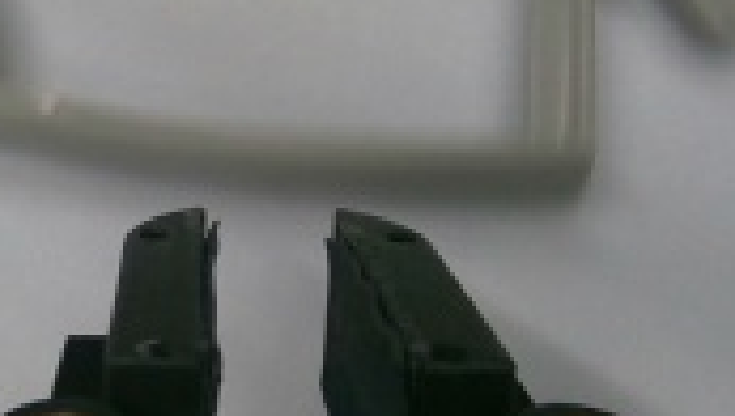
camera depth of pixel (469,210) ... 16 cm
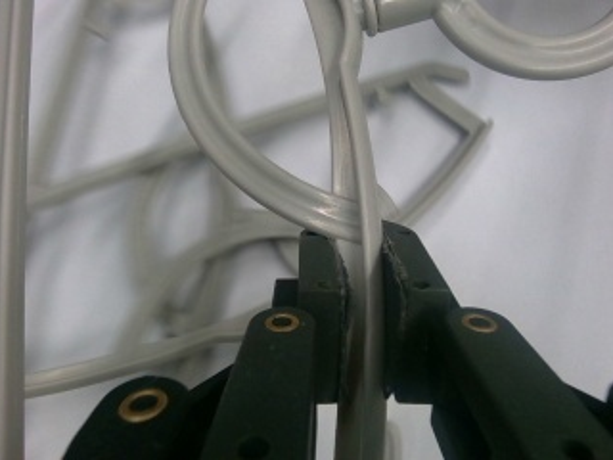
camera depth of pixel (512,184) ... 23 cm
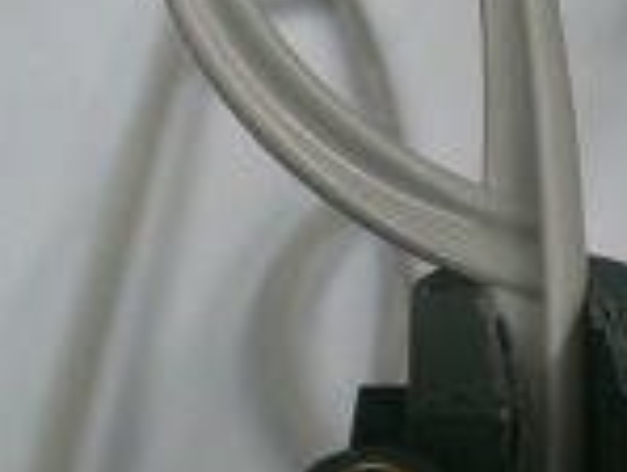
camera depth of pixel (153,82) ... 39 cm
